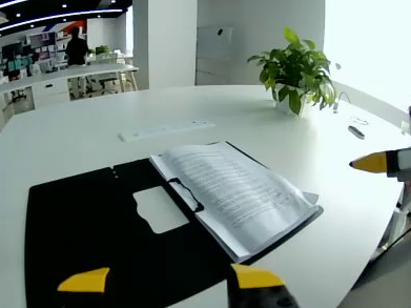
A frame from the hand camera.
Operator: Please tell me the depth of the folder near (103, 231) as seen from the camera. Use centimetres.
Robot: about 26.1 cm
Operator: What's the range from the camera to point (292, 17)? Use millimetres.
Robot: about 2397 mm
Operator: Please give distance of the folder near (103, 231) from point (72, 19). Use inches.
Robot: about 249.6 in
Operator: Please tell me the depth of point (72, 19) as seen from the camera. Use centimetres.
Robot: about 425.5 cm
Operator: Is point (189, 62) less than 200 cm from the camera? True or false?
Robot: false
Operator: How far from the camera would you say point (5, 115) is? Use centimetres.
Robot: about 200.7 cm
